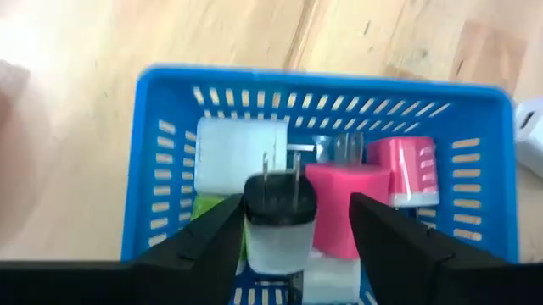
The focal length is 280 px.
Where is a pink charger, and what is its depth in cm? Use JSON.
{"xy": [404, 153], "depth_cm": 13.0}
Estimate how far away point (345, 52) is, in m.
0.168
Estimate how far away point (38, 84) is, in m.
0.158
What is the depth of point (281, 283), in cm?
14.8
